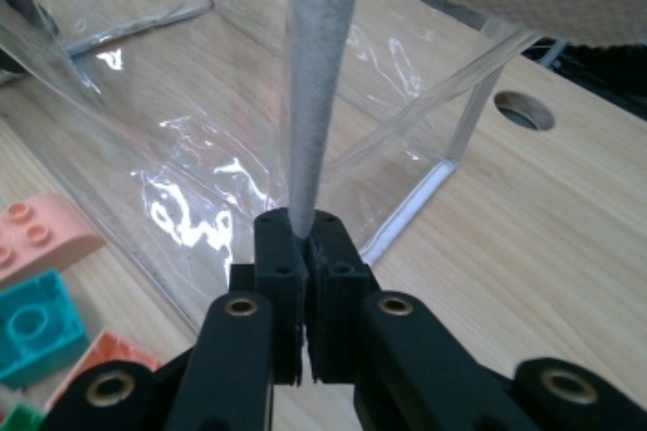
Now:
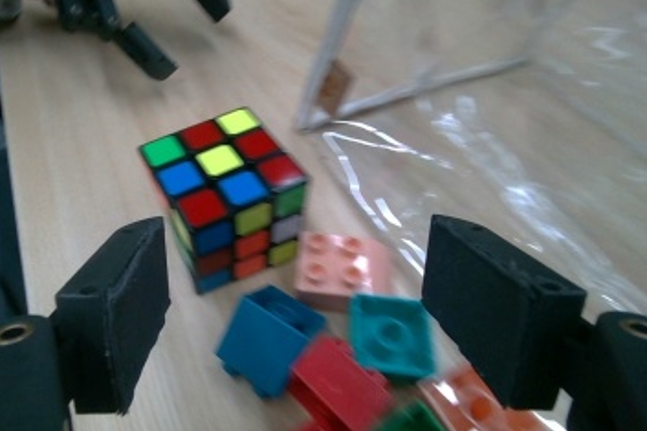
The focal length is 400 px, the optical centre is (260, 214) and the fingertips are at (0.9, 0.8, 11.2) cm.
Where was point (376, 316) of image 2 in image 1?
[13, 311]
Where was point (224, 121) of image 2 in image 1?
out of view
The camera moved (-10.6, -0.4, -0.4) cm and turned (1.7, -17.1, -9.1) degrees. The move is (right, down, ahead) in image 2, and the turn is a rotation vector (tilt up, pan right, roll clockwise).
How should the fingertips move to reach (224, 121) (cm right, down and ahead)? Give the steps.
In image 1: out of view, so can't triangulate
Depth by eye ~ 18.4 cm
Right of the camera = (x - centre x) * depth / focal length = (224 - 260) * 18.4 / 400 = -1.7 cm
Down from the camera = (y - centre y) * depth / focal length = (121 - 214) * 18.4 / 400 = -4.3 cm
Offset = (right, down, depth) - fingertips = (-1.7, -4.3, 18.4) - (0.9, 0.8, 11.2) = (-2.6, -5.1, 7.2) cm
Would the fingertips close on that exact spot? no
